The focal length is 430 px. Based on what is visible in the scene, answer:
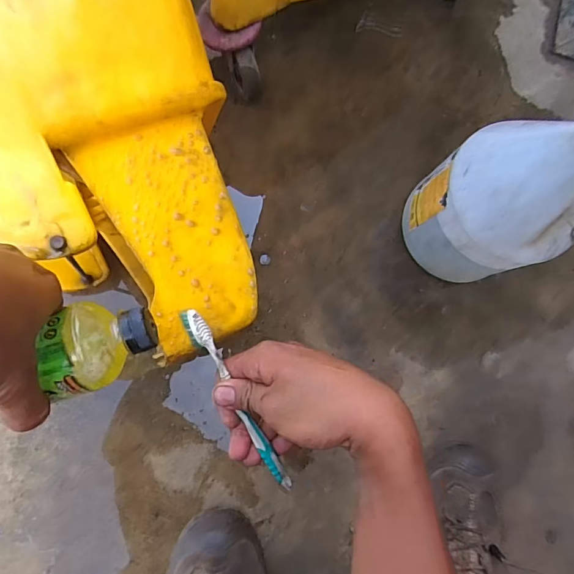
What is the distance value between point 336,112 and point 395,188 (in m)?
0.128

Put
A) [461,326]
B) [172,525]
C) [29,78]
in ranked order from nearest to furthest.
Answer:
[29,78] < [172,525] < [461,326]

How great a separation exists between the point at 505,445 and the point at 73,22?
62.7cm

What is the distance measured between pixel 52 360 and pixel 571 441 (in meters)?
0.601

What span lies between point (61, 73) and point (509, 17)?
0.603m

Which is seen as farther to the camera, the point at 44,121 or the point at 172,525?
the point at 172,525

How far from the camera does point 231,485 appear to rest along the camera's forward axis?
497 mm

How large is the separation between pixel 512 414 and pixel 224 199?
0.453 meters

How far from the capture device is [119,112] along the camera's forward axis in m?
0.324

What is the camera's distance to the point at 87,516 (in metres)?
0.485

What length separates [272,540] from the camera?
1.625 feet

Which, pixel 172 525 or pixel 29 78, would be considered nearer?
pixel 29 78

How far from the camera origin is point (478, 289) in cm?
54.7

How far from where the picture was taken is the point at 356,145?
0.571 meters

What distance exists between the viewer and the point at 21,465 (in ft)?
1.579

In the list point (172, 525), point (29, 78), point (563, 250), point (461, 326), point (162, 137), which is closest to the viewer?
point (29, 78)

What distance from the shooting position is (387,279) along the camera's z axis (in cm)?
55.4

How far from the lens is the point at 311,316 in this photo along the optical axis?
1.771 ft

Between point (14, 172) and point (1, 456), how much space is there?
13.82 inches

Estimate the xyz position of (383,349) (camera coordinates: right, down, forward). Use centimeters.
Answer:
(12.2, 7.8, 53.9)

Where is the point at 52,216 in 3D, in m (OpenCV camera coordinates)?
(-0.163, -0.049, 0.299)

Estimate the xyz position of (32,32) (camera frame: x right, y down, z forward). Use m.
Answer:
(-0.178, -0.179, 0.301)

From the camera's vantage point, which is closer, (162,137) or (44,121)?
(44,121)
